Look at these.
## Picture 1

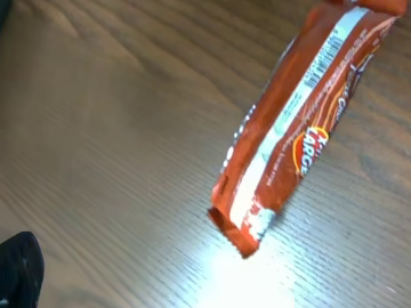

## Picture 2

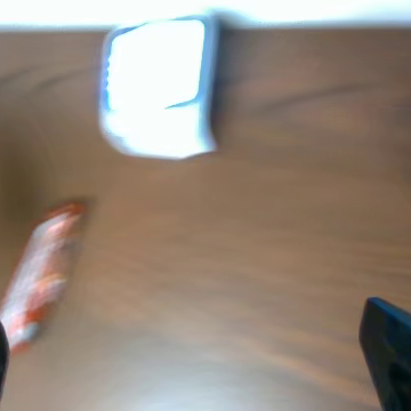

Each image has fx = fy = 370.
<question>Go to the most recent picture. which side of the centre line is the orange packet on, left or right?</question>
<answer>left</answer>
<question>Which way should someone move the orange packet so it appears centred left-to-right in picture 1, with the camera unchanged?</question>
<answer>left</answer>
